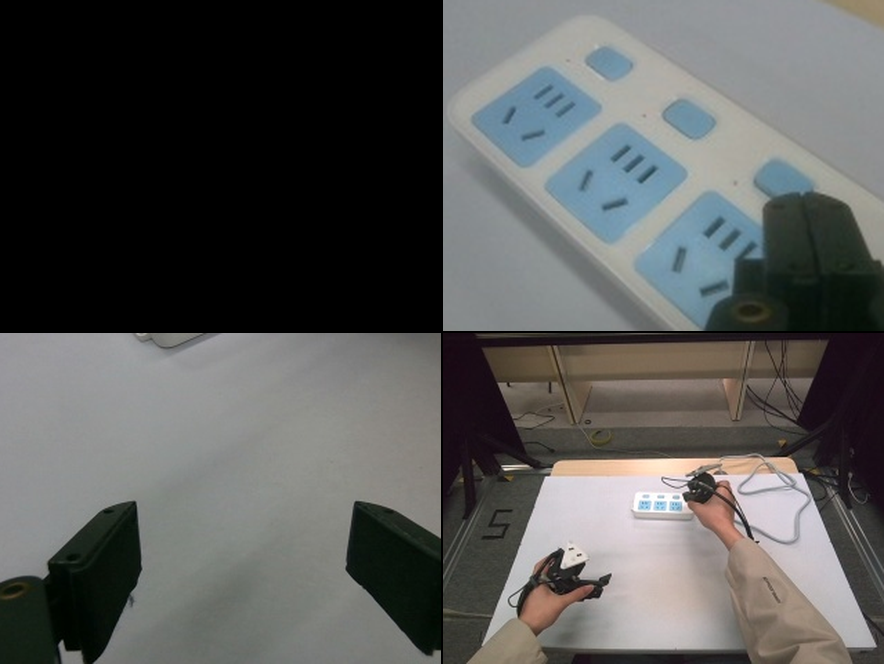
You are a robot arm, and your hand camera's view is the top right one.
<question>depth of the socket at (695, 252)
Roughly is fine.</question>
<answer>approximately 6 in</answer>
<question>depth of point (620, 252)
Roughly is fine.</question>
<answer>approximately 6 in</answer>
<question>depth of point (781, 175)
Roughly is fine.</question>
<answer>approximately 6 in</answer>
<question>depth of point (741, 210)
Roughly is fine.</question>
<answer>approximately 6 in</answer>
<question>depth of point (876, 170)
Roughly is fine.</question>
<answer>approximately 7 in</answer>
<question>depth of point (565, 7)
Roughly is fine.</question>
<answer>approximately 10 in</answer>
